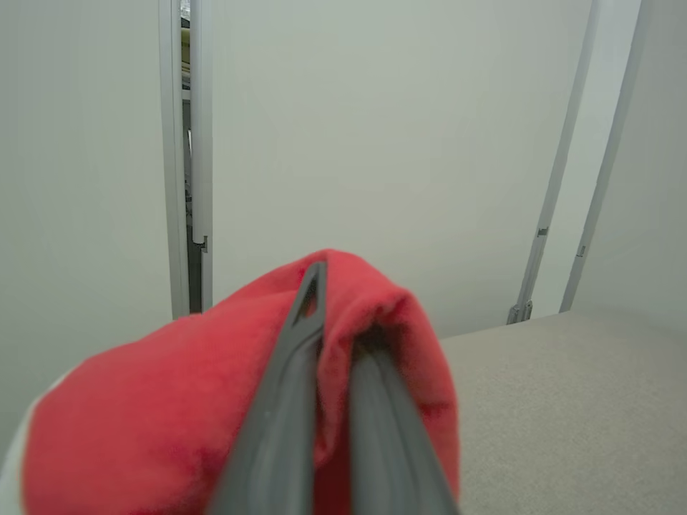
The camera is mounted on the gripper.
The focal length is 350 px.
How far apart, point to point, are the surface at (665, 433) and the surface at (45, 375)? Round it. 0.96 m
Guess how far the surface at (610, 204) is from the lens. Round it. 0.96 m
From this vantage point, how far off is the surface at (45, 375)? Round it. 0.58 m
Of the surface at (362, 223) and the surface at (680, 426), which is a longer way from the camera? the surface at (362, 223)
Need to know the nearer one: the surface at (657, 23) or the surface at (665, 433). the surface at (665, 433)
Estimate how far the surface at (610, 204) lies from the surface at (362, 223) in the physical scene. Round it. 0.72 m
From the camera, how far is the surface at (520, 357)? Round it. 0.61 m
